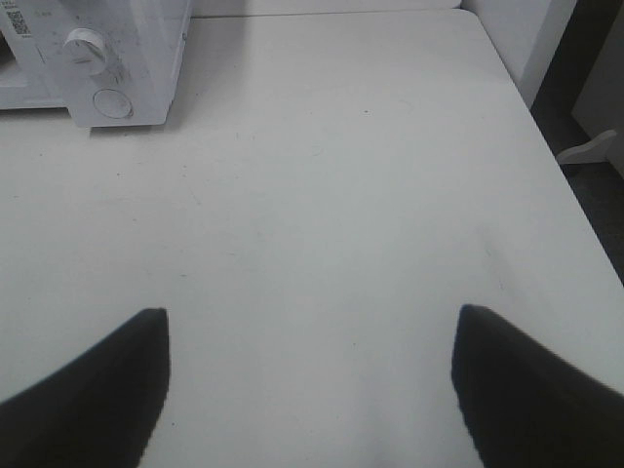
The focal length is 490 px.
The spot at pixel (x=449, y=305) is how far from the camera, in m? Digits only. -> 0.397
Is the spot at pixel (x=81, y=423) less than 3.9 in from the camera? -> yes
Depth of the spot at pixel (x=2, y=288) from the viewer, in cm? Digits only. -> 41.2
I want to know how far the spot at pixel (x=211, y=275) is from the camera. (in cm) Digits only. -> 41.7
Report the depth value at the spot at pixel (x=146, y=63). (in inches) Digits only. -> 18.0
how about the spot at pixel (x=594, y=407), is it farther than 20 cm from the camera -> no
